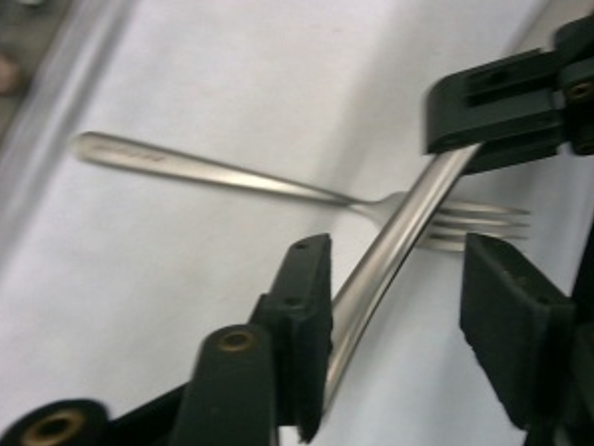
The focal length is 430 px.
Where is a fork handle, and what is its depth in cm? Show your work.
Position in the image: (108, 150)
Edges: (74, 143), (353, 199)
Apparent size = √((353 - 74)² + (199 - 143)²) = 285 px
Real size ≈ 12.2 cm
Distance = focal length × real size / apparent size = 430 × 12.2 / 285 = 18.4 cm
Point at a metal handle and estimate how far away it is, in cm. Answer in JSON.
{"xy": [355, 303], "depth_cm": 12.6}
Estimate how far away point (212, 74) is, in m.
0.194
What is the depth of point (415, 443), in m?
0.183
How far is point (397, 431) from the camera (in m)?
0.183
